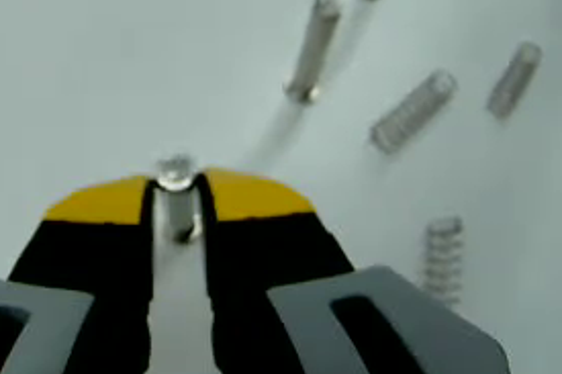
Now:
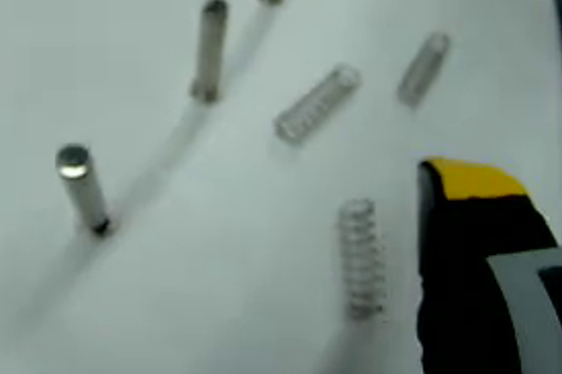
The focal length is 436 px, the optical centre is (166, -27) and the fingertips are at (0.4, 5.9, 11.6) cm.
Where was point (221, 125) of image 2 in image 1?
[317, 127]
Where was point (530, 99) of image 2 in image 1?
out of view
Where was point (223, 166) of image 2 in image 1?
[319, 171]
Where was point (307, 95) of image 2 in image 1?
[404, 101]
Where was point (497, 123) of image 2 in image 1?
out of view
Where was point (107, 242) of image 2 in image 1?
[190, 249]
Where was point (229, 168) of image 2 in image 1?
[325, 174]
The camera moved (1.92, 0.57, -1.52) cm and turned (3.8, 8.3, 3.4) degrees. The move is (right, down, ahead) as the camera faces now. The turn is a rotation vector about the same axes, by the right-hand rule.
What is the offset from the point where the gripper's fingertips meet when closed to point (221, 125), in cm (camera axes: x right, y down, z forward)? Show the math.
In image 1: (317, 127)
Lens distortion: too large to triangulate
Estimated depth ≈ 19.5 cm
Right of the camera ≈ 2.6 cm
Down from the camera ≈ 7.2 cm
From the fingertips = (right, down, depth) - fingertips = (2.6, 7.2, 19.5) - (0.4, 5.9, 11.6) = (2.2, 1.3, 7.9) cm
Is that point where the fingertips would close? no
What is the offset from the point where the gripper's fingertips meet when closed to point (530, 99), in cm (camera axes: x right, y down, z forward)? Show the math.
In image 1: out of view, so can't triangulate
Estimated depth ≈ 18.9 cm
Right of the camera ≈ 22.3 cm
Down from the camera ≈ 7.7 cm
From the fingertips = (right, down, depth) - fingertips = (22.3, 7.7, 18.9) - (0.4, 5.9, 11.6) = (21.9, 1.8, 7.3) cm
Is that point where the fingertips would close? no
